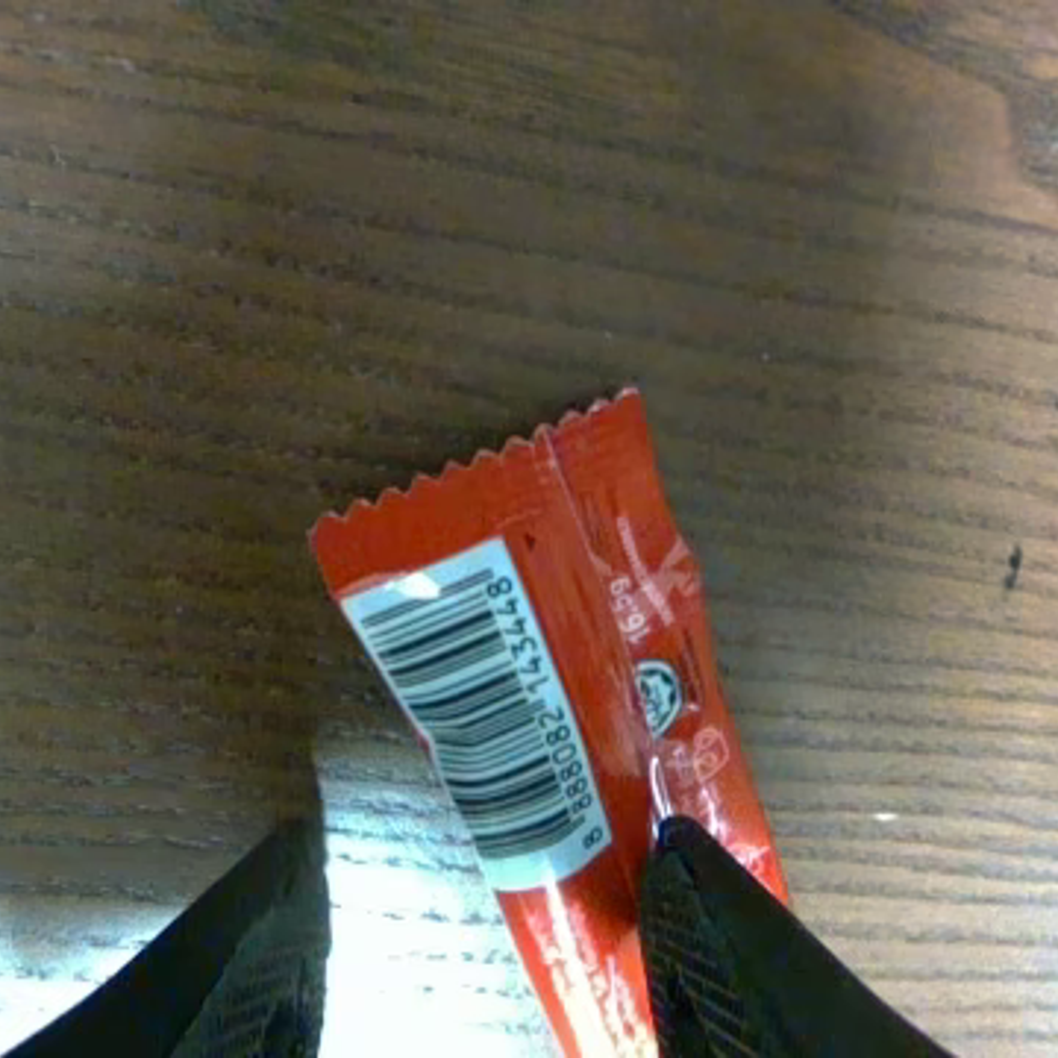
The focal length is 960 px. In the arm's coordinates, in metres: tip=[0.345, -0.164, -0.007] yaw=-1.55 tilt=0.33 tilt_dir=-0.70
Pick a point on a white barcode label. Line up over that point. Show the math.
White barcode label: at (448, 630)
Spot straight below the gripper: (456, 866)
Gap right in the picture ≈ -0.002 m
Gap up in the picture ≈ 0.027 m
Picture right, in the arm's axes = (cos(yaw), sin(yaw)) = (cos(-1.55), sin(-1.55)) = (0.021, -1.000)
Picture up, in the arm's axes = (-sin(yaw), cos(yaw)) = (1.000, 0.021)
Move = gap right · picture right + gap up · picture up = -0.002 · (0.021, -1.000) + 0.027 · (1.000, 0.021) = (0.027, 0.003) m
Target = tip + move = (0.345, -0.164) + (0.027, 0.003) = (0.372, -0.161) m
Distance to move = √(0.027² + 0.003²) = 0.027 m
Lined up to begin with (within 0.02 m)? 0.027 ≥ 0.02, so no
